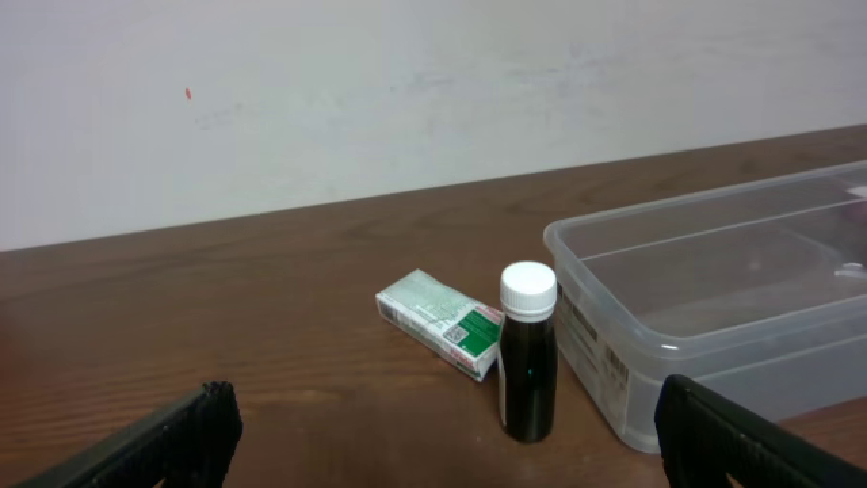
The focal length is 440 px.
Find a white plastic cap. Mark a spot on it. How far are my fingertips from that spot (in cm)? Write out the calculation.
Where the fingertips would meet: pixel (433, 400), depth ≈ 9.5 cm
White plastic cap: pixel (529, 282), depth ≈ 22.8 cm
Ahead = object depth − fingertip depth = 22.8 − 9.5 = 13.3 cm
Right of the fingertips ≈ 4.8 cm
Down from the fingertips ≈ -1.4 cm
Straight-line distance = √(ahead² + right² + down²) = √(13.3² + 4.8² + (-1.4)²) = 14.2 cm
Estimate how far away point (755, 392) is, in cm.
24.3
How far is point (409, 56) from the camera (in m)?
0.54
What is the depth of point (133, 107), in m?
0.52
